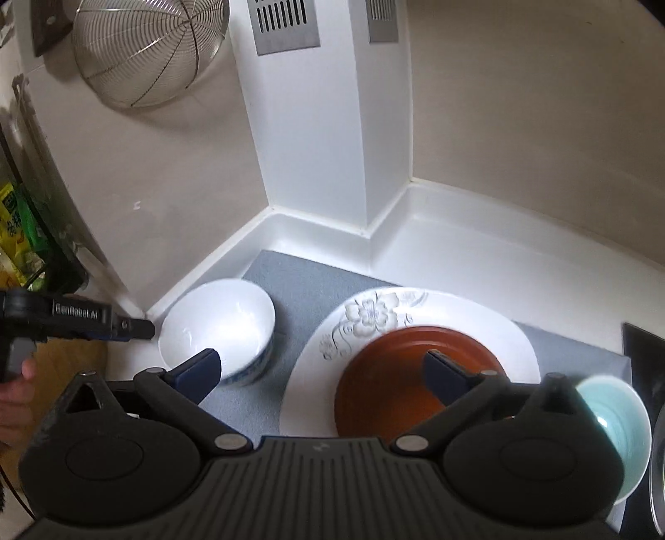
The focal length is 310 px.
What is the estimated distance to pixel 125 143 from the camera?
214 millimetres

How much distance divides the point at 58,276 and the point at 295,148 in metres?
0.462

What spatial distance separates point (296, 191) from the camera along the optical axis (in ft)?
1.201

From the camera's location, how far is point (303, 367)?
0.254m

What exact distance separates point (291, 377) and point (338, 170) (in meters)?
0.211

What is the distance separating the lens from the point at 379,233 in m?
0.369

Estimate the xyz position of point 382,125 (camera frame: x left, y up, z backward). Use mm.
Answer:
(-63, 163, -300)

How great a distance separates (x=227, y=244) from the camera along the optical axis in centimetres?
36.1

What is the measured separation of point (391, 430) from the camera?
0.224m

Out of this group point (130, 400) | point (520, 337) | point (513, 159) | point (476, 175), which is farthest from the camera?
point (476, 175)

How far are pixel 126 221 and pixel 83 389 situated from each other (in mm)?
227

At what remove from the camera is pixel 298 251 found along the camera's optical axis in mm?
402

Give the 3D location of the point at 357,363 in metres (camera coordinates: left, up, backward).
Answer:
(-0.030, -0.074, -0.264)

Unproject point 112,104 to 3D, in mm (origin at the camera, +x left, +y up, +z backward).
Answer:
(176, 146, -183)

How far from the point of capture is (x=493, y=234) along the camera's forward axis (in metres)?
0.386

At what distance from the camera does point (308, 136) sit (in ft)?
0.994

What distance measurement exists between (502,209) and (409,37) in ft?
0.830

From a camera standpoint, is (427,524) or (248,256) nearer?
(427,524)

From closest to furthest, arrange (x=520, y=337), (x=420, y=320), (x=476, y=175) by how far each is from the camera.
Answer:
(x=520, y=337) → (x=420, y=320) → (x=476, y=175)

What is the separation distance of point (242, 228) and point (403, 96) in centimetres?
25.7

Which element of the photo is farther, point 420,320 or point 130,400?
point 420,320

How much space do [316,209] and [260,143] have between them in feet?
0.349

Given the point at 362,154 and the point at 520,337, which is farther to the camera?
the point at 362,154
